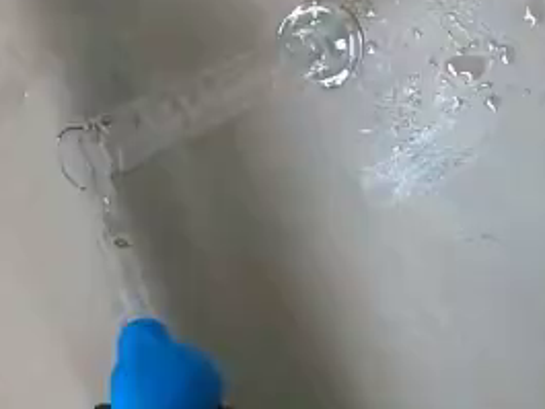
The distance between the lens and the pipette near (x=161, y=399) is 13.8 centimetres.
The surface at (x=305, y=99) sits 55.3 centimetres from the camera.
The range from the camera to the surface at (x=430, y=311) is 56.6 centimetres.
